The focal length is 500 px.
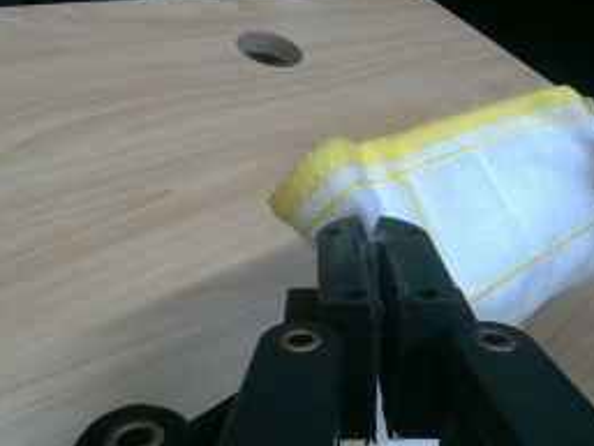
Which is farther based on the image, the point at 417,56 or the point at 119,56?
the point at 417,56

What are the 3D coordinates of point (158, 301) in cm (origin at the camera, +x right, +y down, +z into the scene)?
(-5.8, 3.3, 21.3)

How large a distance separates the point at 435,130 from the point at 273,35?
292 millimetres

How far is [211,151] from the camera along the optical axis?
0.286m

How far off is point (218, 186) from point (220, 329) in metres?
0.087

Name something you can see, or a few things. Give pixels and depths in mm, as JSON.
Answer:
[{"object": "cloth", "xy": [491, 199], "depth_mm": 133}]

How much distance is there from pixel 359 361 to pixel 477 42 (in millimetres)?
481

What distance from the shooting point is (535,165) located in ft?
0.485

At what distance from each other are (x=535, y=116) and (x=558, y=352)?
14.1 centimetres

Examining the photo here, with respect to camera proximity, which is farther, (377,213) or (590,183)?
(590,183)

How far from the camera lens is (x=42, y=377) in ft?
0.594

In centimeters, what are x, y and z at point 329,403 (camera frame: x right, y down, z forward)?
(0.4, 2.2, 5.9)

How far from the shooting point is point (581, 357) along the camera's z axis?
0.243 m

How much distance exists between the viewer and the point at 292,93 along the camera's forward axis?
1.138 ft

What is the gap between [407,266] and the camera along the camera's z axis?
85 millimetres

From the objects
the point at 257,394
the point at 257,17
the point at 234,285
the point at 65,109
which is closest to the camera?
the point at 257,394

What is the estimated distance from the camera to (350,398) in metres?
0.079

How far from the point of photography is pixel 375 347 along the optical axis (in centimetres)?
8.0
